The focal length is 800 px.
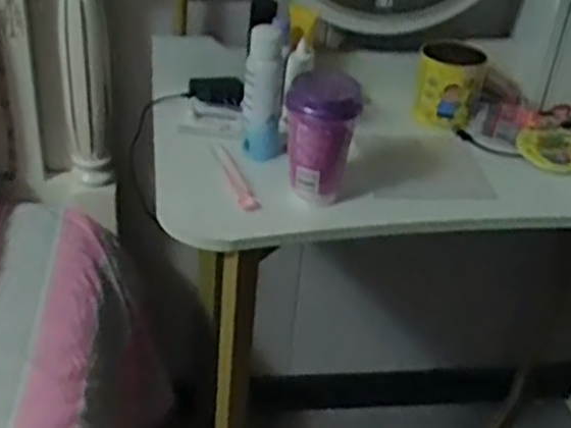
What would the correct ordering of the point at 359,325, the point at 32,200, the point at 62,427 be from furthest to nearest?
the point at 359,325, the point at 32,200, the point at 62,427

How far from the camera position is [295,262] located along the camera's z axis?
1362 millimetres

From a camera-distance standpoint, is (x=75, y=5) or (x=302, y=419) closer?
(x=75, y=5)

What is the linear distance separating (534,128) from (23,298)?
690 millimetres

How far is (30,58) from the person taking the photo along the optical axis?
1087mm

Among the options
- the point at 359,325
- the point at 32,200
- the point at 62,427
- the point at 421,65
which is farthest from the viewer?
the point at 359,325

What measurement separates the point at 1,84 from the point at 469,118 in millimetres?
639

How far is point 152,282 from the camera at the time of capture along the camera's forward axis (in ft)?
4.170

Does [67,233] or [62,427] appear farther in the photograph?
[67,233]

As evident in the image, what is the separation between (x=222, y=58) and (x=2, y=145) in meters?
0.349

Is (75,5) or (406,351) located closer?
(75,5)

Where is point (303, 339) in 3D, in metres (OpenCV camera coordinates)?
(0.034, 0.239, 1.531)

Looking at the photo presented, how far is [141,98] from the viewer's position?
3.700ft

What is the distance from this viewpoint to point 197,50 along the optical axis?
3.543ft

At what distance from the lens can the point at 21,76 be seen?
3.617ft

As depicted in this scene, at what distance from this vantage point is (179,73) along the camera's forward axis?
1.096m

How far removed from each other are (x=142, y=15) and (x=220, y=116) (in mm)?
186

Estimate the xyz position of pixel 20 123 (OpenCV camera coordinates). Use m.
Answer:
(-0.382, -0.130, 1.145)

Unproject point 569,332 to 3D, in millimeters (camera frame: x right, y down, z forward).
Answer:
(510, 214, 1467)

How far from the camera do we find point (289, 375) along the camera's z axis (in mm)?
1600

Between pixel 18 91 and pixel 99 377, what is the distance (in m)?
0.421

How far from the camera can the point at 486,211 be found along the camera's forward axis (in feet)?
3.081

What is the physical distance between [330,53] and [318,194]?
33.1 cm
